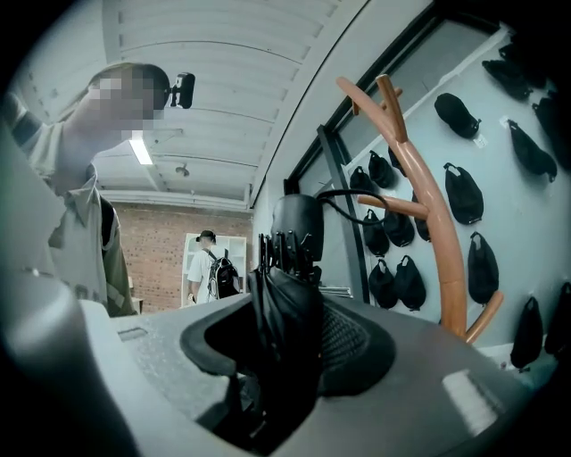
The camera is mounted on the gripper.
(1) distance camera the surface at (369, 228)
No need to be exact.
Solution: 67cm
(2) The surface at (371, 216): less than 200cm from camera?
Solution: yes
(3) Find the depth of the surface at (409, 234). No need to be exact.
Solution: 51cm
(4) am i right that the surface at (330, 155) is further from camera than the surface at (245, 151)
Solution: no
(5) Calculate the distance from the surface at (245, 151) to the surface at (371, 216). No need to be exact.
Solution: 175cm
